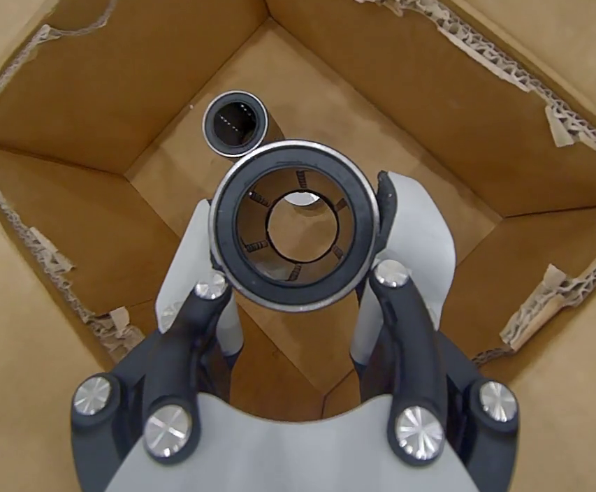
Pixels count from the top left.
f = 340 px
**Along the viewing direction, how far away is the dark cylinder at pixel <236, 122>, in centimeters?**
25

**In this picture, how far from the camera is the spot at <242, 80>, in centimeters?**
30

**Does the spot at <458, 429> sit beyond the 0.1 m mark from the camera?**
No.

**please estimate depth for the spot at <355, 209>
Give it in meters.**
0.09

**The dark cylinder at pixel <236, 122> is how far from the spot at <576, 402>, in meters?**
0.26

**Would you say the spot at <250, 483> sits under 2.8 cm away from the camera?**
No.

